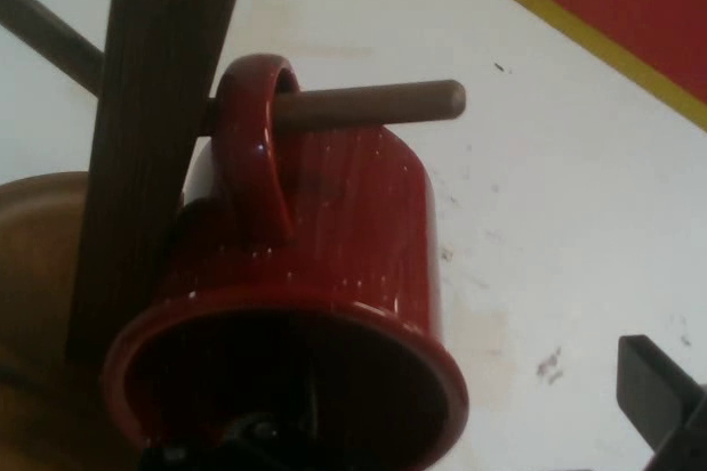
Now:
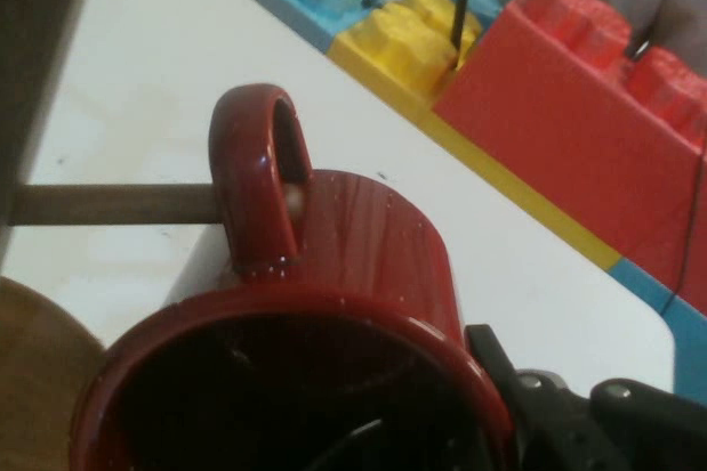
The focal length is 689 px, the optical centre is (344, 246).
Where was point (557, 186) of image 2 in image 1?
[685, 62]
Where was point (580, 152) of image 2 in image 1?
out of view
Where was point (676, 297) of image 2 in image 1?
out of view
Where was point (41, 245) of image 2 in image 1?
hidden
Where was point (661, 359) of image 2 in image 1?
out of view
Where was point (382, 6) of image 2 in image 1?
out of view
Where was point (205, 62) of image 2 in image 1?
out of view
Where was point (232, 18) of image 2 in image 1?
out of view
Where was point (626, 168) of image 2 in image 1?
out of view
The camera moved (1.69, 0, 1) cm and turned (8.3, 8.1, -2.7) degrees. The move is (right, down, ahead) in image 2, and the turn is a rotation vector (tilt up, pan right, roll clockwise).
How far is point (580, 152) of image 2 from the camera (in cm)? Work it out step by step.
In image 1: out of view, so can't triangulate
Depth by eye ≈ 87.3 cm
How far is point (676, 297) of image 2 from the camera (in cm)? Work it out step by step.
In image 1: out of view, so can't triangulate
Depth by eye ≈ 91.0 cm
